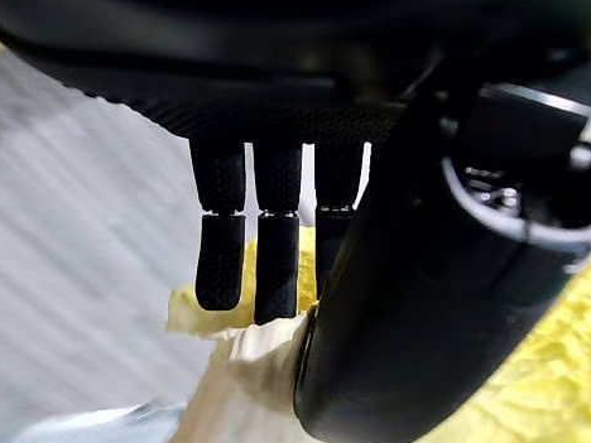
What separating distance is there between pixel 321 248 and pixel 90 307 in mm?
978

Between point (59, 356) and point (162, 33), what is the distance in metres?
0.983

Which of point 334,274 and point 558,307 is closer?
point 334,274

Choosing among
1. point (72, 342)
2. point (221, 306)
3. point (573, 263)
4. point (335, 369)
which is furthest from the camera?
point (72, 342)

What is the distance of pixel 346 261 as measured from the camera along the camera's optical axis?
6.6 cm

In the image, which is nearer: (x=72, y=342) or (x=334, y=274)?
(x=334, y=274)

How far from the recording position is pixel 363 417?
0.078 meters

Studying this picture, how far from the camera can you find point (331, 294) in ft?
0.240

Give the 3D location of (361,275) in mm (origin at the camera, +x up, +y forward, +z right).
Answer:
(-9, 61, 11)

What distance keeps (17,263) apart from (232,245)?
921 millimetres

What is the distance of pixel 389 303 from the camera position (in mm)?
59

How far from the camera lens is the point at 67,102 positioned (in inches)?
47.98

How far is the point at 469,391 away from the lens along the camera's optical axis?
6.6 cm

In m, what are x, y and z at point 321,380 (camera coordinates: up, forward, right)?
(-0.034, 0.079, 0.006)

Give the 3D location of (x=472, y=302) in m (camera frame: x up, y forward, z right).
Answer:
(-0.012, 0.053, 0.026)

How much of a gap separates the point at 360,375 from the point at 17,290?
3.204 ft

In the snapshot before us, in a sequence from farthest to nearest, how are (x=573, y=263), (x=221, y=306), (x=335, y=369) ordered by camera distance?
(x=221, y=306) > (x=335, y=369) > (x=573, y=263)

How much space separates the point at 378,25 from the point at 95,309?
42.18 inches

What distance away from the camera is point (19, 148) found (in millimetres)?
996

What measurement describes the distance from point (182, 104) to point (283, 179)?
71 mm

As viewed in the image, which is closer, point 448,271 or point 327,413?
point 448,271

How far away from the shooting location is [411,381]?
67mm

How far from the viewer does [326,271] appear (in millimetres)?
145
